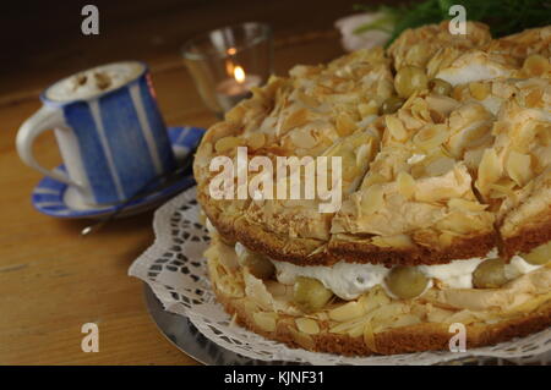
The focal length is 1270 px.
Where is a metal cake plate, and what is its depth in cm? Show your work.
Pixel: (224, 357)
Opposite edges: (158, 328), (544, 364)
Size in the image = √((544 - 158)² + (364 - 328)²) = 388 px
True size ≈ 24.6 cm
Distance from the camera = focal length × true size / size in the image = 1270 × 24.6 / 388 = 80.5 cm
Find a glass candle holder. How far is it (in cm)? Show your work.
Pixel: (229, 62)
Opposite edges: (198, 91), (269, 28)
Size in the image = √((269 - 198)² + (91 - 28)²) = 95 px
True size ≈ 8.4 cm
Distance from the camera = focal length × true size / size in the image = 1270 × 8.4 / 95 = 112.3 cm
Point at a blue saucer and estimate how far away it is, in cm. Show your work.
Pixel: (72, 209)
Opposite edges: (41, 212), (203, 133)
Size in the image = √((203 - 41)² + (212 - 133)²) = 180 px
True size ≈ 14.9 cm
Distance from the camera = focal length × true size / size in the image = 1270 × 14.9 / 180 = 105.1 cm
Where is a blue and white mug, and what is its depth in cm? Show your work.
Pixel: (102, 132)
Opposite edges: (41, 108), (175, 163)
Size in the image = √((175 - 41)² + (163 - 108)²) = 145 px
True size ≈ 11.7 cm
Distance from the camera = focal length × true size / size in the image = 1270 × 11.7 / 145 = 102.5 cm
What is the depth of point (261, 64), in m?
1.13
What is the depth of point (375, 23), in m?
1.18
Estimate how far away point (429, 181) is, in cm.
72.6
